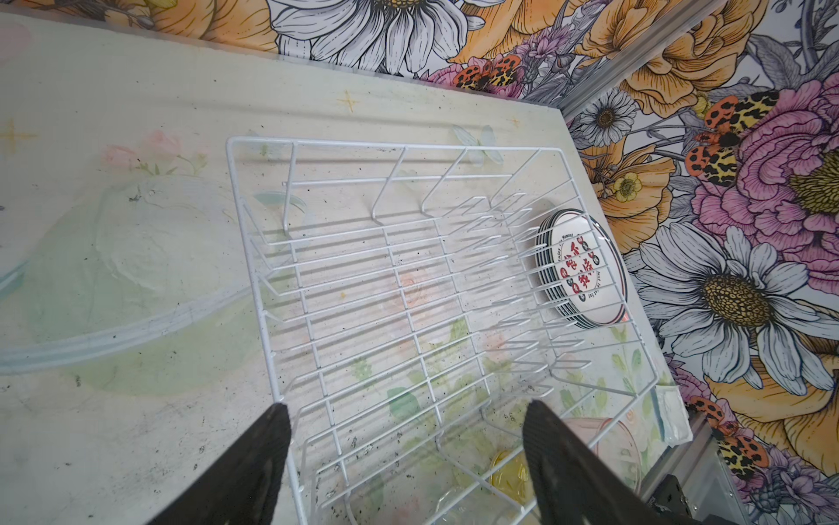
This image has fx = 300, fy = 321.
(1) gap between jaw tips and the dish rack at (415, 332)?
(1) 5.4 in
(2) 43.7 in
(3) 21.8 in
(4) 10.8 in
Solution: (4) 10.8 in
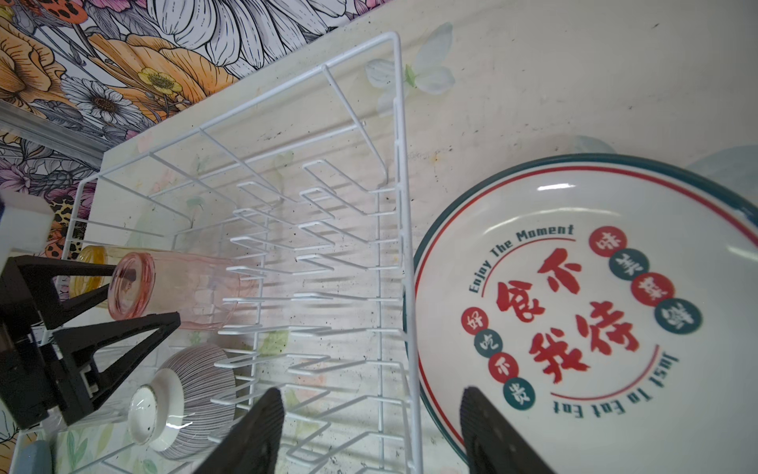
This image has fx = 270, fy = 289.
(2) gap between jaw tips and the dish rack at (312, 231)?
(1) 2.7 in
(2) 9.4 in
(3) 17.5 in
(4) 5.1 in
Solution: (2) 9.4 in
